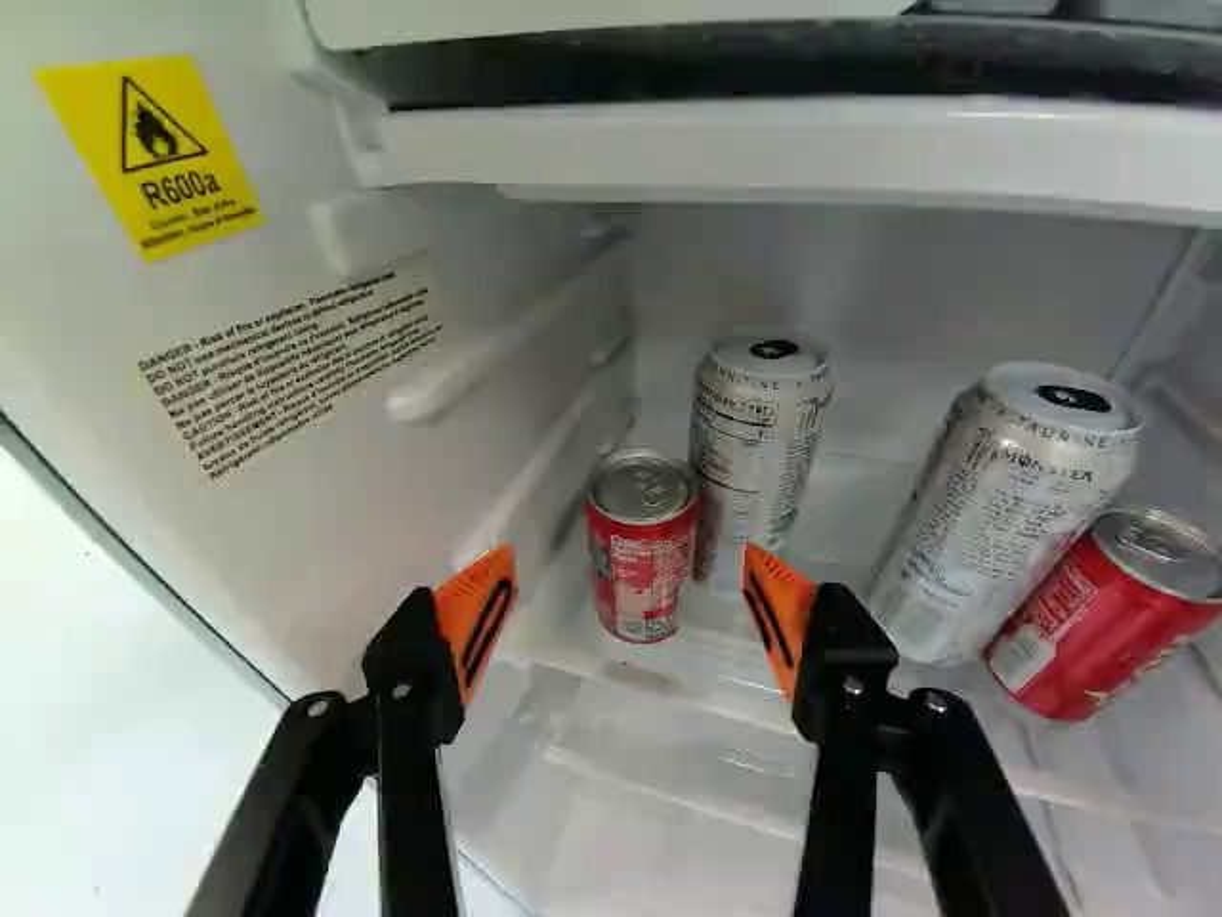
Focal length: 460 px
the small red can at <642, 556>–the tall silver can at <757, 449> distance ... 75mm.
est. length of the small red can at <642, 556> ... 113mm.
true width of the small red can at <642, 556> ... 53mm.
